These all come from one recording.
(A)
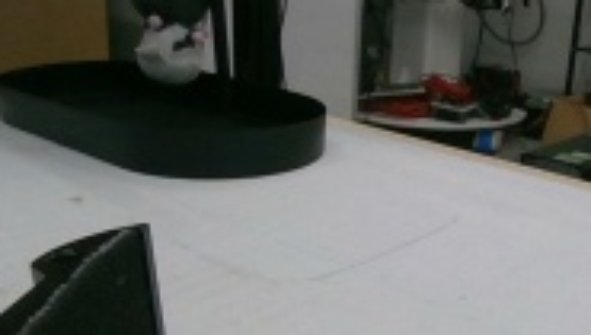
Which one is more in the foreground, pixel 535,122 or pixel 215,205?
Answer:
pixel 215,205
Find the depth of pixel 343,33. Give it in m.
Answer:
2.50
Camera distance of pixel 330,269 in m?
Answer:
0.32
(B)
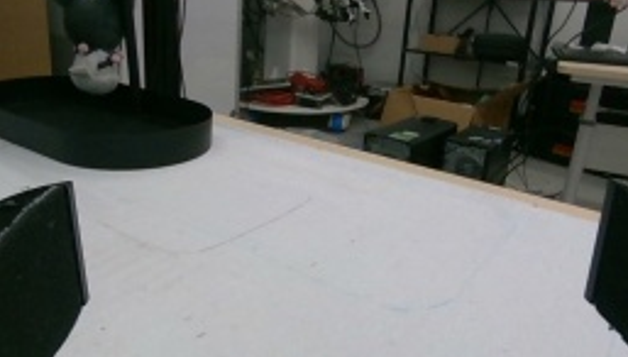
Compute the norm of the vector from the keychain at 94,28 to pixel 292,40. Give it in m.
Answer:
2.68
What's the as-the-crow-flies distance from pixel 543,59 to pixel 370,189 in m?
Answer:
2.77
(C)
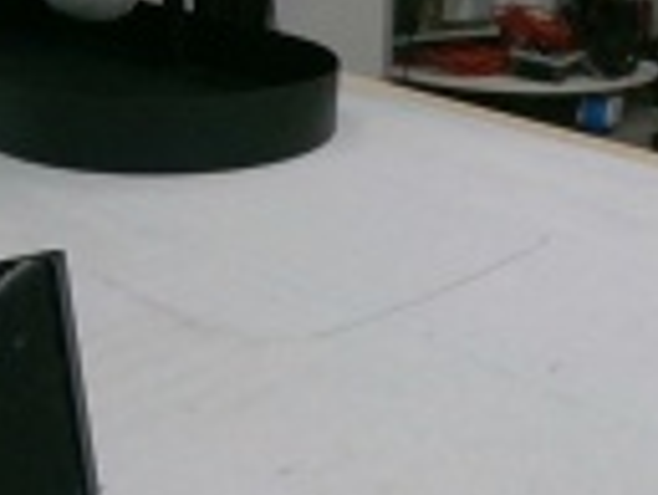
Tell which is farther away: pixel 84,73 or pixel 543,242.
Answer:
pixel 84,73
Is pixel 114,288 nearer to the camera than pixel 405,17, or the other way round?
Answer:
pixel 114,288
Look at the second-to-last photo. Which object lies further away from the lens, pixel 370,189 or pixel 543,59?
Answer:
pixel 543,59
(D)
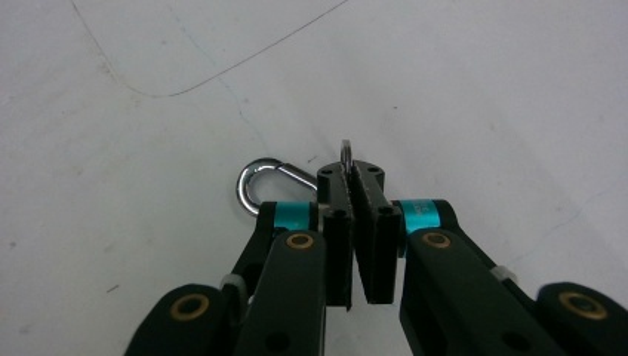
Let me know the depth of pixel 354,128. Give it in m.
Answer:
0.13
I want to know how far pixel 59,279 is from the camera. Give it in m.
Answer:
0.12
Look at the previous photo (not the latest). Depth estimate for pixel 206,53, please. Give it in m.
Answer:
0.59
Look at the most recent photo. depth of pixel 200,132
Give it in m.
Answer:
0.13
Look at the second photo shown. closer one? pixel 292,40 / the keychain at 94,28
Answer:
keychain at 94,28
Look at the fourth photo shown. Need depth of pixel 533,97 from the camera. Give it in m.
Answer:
0.13
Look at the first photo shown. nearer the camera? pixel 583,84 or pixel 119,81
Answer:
pixel 119,81
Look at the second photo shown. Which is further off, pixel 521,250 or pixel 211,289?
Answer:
pixel 521,250
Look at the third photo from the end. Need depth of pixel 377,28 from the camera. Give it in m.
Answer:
3.44
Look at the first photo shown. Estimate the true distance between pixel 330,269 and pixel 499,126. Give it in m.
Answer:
2.83
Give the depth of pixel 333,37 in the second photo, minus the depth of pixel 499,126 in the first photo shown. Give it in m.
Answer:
0.56
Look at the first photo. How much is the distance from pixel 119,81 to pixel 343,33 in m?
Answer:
1.89
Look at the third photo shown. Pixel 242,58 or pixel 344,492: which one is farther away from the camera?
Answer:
pixel 242,58
